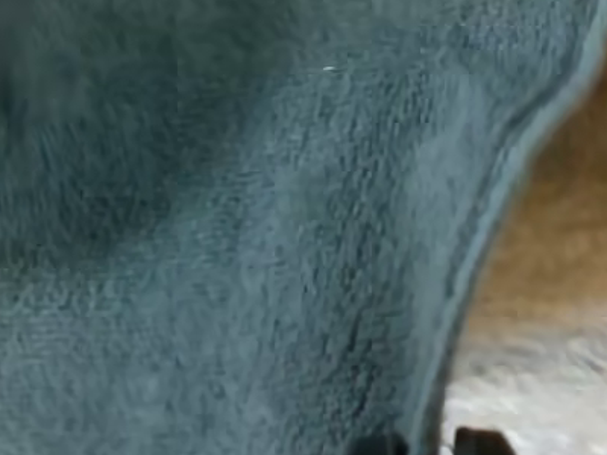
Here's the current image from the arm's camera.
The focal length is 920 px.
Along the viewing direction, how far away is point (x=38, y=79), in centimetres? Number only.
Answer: 17.7
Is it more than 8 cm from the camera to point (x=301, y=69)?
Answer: yes
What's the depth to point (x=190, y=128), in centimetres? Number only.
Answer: 17.3
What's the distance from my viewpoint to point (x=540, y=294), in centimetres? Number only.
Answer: 21.9
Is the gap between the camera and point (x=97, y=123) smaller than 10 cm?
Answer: no
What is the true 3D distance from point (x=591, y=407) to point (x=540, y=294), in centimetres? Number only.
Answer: 3.0
